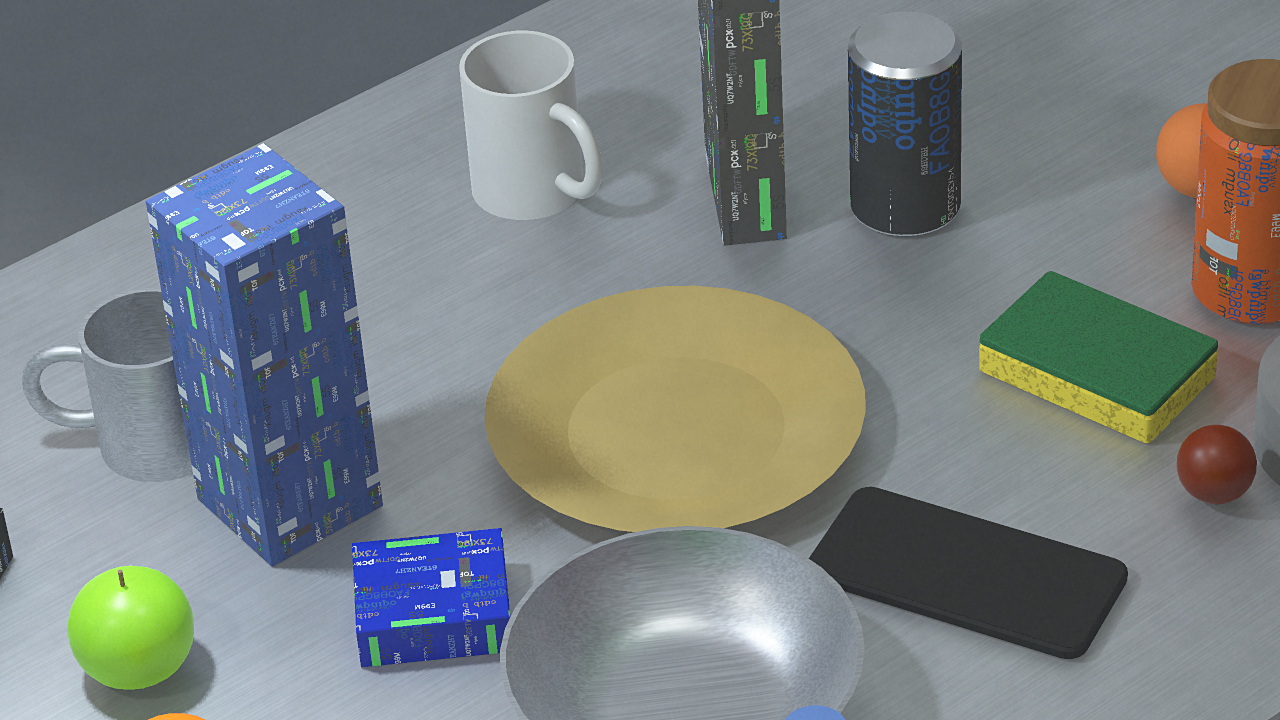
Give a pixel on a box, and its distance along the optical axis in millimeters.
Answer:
(267,351), 1855 millimeters

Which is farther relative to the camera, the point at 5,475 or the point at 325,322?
the point at 5,475

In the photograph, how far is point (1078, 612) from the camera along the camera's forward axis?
1868 millimetres

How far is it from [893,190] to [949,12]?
0.24 meters

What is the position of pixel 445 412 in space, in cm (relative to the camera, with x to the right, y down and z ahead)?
(-11.0, 3.0, 203.0)

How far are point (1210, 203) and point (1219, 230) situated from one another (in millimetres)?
16

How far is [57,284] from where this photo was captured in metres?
2.14

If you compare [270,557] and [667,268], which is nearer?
[270,557]

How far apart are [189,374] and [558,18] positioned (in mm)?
511

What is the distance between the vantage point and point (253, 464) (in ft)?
6.21

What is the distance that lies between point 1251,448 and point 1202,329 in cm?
14.6

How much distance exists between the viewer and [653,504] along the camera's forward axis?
1.95 m

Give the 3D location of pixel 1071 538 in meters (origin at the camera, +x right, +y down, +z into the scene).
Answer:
(0.231, 0.096, 1.924)

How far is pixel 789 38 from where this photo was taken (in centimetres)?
229.6

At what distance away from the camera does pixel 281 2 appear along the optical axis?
381.1 cm

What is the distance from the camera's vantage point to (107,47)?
3.76 meters

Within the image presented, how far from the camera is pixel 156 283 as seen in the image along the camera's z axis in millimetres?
2134

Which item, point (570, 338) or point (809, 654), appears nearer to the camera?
point (809, 654)
